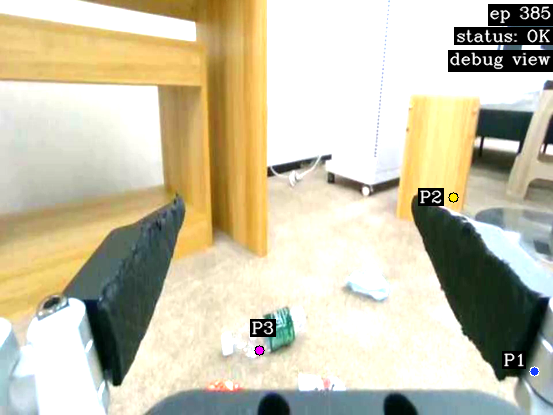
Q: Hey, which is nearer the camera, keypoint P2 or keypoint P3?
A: keypoint P3
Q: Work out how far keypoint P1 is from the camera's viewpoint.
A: 7.1cm
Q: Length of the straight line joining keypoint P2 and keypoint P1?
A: 98.2cm
